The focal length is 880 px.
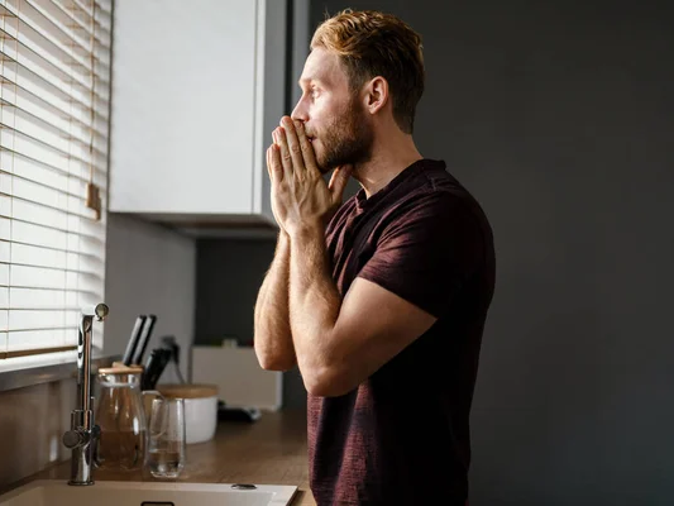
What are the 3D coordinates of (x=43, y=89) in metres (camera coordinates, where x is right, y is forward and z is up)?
(-0.63, 1.89, 0.35)

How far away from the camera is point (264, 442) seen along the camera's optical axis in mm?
2268

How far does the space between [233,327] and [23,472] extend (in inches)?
57.1

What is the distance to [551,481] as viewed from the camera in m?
3.38

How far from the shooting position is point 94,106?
214cm

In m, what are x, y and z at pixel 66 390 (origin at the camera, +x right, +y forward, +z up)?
(-0.59, 1.93, -0.30)

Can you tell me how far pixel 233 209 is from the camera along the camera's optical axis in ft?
7.03

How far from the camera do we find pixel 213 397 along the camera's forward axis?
225cm

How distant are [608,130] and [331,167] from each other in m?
2.29

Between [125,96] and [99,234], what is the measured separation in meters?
0.35

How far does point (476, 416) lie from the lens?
3419 millimetres

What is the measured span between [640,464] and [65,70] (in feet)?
8.42

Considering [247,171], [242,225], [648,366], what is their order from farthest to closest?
[648,366]
[242,225]
[247,171]

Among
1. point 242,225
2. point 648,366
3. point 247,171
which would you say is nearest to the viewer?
point 247,171

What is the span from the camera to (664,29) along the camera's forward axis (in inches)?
136

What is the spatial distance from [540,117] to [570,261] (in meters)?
0.58

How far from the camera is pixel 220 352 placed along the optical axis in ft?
9.90

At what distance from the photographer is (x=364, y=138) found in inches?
57.6

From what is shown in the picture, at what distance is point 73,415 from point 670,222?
8.40ft

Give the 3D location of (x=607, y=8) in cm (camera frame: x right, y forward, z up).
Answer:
(107, 347, 97)

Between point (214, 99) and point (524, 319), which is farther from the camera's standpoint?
point (524, 319)

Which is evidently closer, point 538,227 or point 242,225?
point 242,225
